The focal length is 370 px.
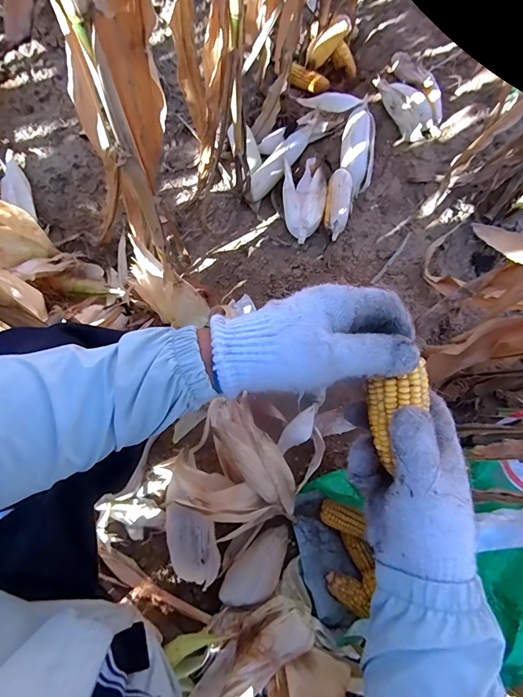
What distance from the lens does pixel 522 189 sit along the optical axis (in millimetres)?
880

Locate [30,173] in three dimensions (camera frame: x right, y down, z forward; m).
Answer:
(-0.537, -0.407, 0.863)

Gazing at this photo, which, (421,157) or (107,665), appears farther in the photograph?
(421,157)

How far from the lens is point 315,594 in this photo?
667 millimetres

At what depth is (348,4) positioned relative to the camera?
3.510 feet

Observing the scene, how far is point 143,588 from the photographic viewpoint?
63.2 cm

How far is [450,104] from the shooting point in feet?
3.56

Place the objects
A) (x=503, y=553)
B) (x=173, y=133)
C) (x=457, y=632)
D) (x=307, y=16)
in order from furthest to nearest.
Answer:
(x=307, y=16) → (x=173, y=133) → (x=503, y=553) → (x=457, y=632)

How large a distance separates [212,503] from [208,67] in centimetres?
70.1

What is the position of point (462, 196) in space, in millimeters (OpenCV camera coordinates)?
(532, -402, 979)

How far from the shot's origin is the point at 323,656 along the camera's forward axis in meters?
0.56

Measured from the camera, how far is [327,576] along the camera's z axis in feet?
2.20

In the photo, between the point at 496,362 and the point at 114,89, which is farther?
the point at 496,362

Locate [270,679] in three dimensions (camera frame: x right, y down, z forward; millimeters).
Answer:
(13, 505, 564)

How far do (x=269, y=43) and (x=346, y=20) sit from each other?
36.7cm

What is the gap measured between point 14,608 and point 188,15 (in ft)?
2.42

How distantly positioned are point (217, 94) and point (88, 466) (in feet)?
2.13

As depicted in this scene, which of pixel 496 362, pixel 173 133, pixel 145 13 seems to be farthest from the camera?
pixel 173 133

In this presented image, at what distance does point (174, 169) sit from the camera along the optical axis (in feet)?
3.22

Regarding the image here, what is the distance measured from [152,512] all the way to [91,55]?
2.183 ft

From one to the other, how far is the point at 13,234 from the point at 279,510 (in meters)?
0.72

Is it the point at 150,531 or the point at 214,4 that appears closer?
the point at 214,4

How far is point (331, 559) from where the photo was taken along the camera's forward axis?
2.227 ft
